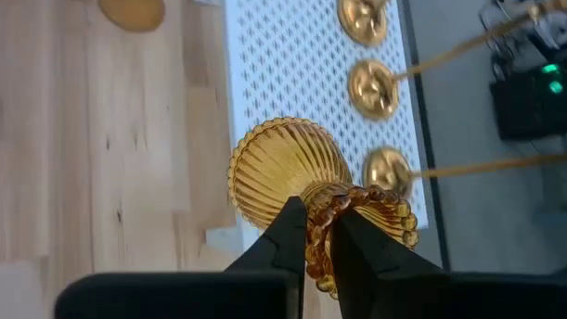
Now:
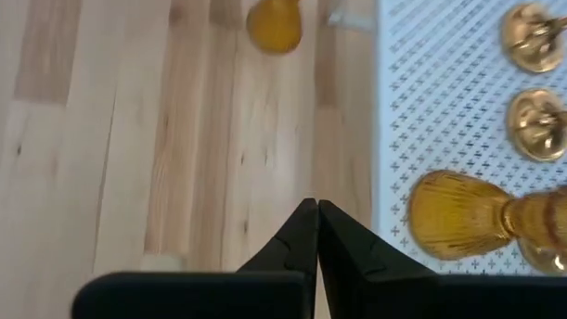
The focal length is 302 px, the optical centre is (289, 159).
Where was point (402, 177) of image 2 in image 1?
hidden
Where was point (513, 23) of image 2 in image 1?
[345, 4]
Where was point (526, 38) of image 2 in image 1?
[359, 16]
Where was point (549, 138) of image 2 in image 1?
[381, 99]
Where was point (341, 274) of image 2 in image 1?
on the gripper
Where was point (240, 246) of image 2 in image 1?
[116, 239]
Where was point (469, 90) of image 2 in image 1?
[316, 61]
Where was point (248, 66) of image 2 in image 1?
[104, 43]
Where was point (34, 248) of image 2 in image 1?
out of view
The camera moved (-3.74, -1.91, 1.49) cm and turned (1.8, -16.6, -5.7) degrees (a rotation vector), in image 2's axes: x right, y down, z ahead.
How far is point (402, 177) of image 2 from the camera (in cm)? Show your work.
In image 1: hidden, so can't triangulate
Estimated depth: about 22.6 cm
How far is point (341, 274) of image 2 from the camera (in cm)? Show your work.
In image 1: it moves with the camera, so can't triangulate
Estimated depth: about 7.1 cm
